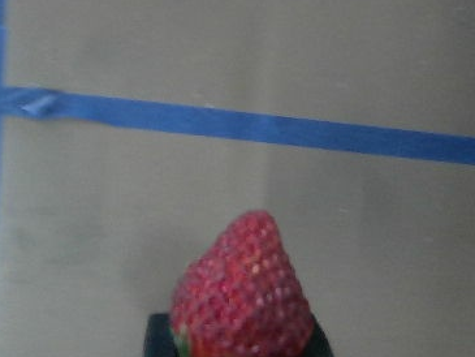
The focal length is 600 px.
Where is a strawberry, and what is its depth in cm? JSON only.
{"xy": [240, 317], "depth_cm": 13.1}
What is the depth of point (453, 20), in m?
0.211
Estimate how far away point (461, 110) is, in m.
0.215
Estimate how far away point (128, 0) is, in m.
0.206
